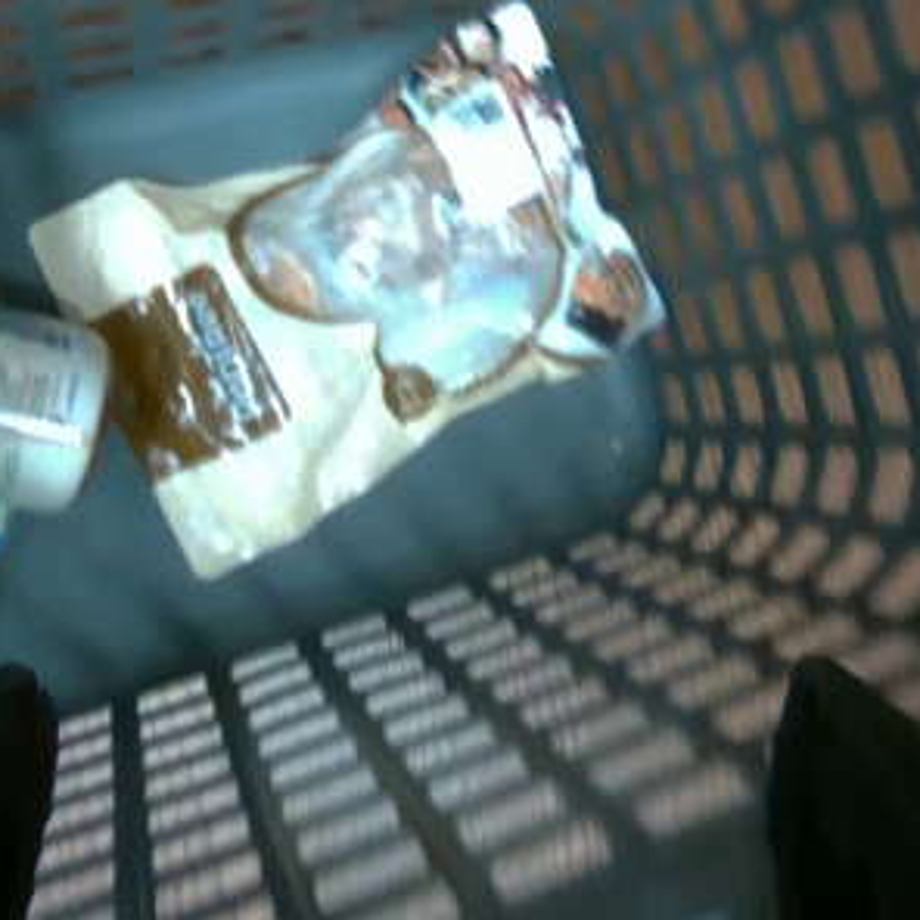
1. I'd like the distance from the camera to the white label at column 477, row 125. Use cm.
It's 41.7cm away.
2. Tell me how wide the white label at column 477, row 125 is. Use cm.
Best guess: 3.3cm.
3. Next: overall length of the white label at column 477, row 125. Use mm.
Estimated 51mm.
